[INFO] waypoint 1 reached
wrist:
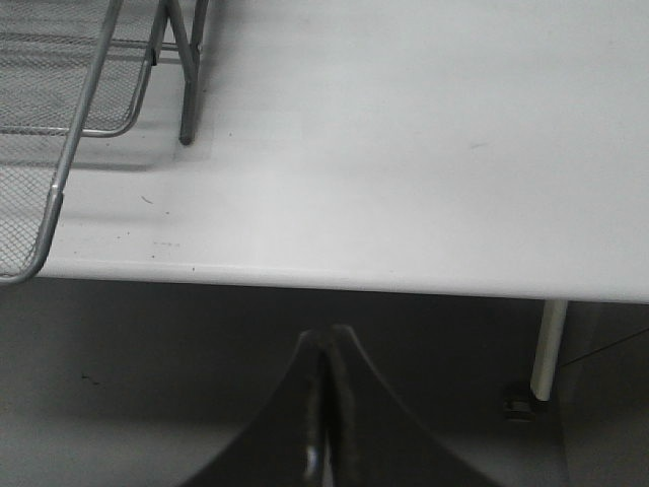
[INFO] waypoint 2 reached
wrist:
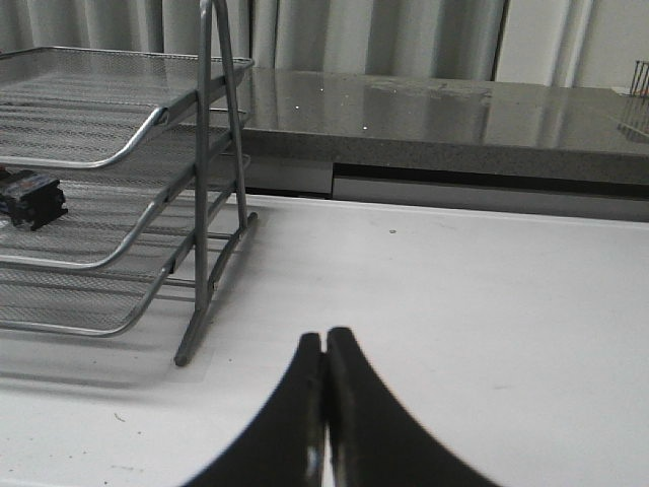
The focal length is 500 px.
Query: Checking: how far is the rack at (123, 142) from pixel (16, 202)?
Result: About 92mm.
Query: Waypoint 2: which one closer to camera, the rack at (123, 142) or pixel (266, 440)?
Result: Pixel (266, 440) is nearer the lens.
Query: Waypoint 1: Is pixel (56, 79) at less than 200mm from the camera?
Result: No
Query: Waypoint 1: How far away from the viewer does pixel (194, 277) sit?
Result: Depth: 372mm.
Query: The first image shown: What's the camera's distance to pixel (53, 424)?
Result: Maybe 1050mm.
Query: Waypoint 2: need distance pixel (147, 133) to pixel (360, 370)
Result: About 276mm apart.
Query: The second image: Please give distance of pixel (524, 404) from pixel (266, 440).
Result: 346mm
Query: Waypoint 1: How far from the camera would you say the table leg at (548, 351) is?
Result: The camera is 968mm from the table leg at (548, 351).
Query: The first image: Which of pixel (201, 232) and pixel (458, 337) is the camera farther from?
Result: I'd go with pixel (458, 337).
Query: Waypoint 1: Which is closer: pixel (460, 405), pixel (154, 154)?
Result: Closer: pixel (154, 154)
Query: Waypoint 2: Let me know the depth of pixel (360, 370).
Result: 91mm, roughly.
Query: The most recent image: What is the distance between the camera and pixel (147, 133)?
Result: Estimated at 324mm.
